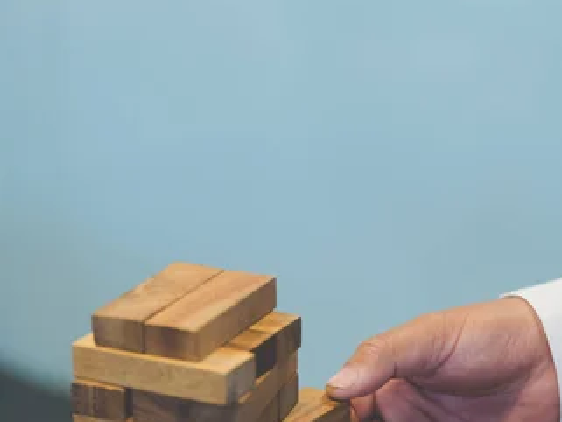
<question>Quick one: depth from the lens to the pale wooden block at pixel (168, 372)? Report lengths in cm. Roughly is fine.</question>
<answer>Depth: 81 centimetres.</answer>
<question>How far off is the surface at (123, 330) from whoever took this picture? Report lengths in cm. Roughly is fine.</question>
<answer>82 centimetres or so.</answer>
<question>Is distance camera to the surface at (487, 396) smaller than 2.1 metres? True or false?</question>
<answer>true</answer>
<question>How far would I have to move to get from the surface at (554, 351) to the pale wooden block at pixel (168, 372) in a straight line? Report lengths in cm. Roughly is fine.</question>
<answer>It comes to 30 centimetres.</answer>
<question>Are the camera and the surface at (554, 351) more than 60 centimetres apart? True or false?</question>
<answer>true</answer>
